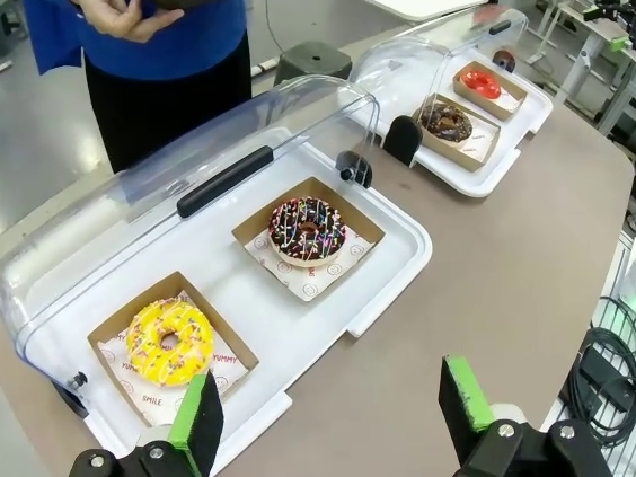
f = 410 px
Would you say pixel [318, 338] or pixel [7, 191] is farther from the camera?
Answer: I think pixel [7, 191].
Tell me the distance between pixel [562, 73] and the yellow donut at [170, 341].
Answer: They're about 342.6 cm apart.
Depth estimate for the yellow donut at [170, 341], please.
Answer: That's 41.8 cm.
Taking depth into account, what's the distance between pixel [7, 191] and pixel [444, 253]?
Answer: Around 196.9 cm.
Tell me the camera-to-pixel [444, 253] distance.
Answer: 54.2 cm or so.
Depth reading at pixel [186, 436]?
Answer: 9.7 cm, roughly.
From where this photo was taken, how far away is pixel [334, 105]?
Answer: 40.0 cm.
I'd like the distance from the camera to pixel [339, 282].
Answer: It's 48.7 cm away.
